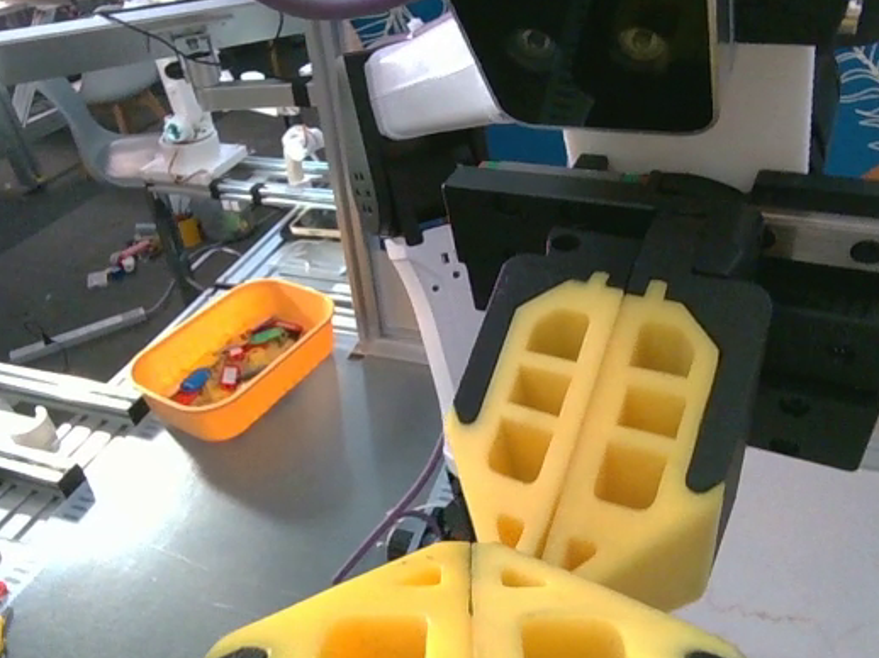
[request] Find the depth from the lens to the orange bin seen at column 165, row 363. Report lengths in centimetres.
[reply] about 81.8 cm
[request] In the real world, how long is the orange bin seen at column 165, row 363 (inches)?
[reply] about 9.8 in
